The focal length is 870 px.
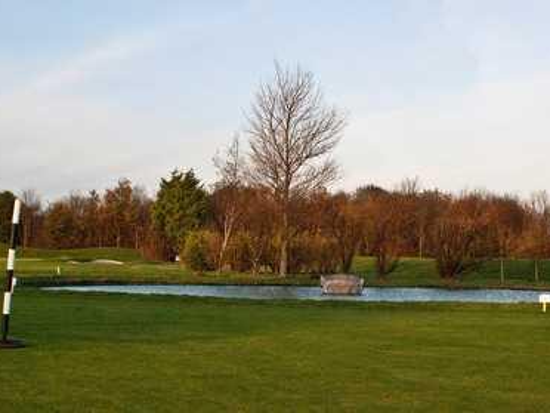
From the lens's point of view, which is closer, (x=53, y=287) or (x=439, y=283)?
(x=53, y=287)

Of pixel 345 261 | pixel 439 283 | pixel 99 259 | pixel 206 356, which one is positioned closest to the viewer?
pixel 206 356

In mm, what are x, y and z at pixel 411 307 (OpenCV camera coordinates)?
(3815, 2805, 24239)

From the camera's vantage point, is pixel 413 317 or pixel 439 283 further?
pixel 439 283

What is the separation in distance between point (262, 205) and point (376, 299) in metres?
17.3

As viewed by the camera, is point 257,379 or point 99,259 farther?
point 99,259

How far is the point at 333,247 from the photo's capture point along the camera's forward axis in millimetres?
42504

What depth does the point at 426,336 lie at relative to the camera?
1534 centimetres

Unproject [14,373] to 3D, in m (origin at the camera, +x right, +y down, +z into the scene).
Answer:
(-2.94, 1.88, 9.91)

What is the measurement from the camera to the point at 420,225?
52.8 metres

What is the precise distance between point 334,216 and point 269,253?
5115 millimetres

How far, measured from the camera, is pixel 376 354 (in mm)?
12615

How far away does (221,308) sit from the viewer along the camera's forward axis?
2221cm

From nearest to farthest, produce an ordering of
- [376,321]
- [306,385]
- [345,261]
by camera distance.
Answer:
[306,385]
[376,321]
[345,261]

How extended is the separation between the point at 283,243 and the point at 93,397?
3237 centimetres

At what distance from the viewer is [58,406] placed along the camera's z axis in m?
8.09

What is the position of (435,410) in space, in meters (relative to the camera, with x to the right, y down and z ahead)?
(1.51, 1.92, 8.18)

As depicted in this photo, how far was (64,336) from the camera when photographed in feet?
46.3

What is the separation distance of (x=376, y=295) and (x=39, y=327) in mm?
16212

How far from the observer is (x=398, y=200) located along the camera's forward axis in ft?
183

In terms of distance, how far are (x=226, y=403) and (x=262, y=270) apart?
33.8 metres

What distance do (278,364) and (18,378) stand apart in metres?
3.28

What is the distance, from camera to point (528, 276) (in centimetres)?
5008
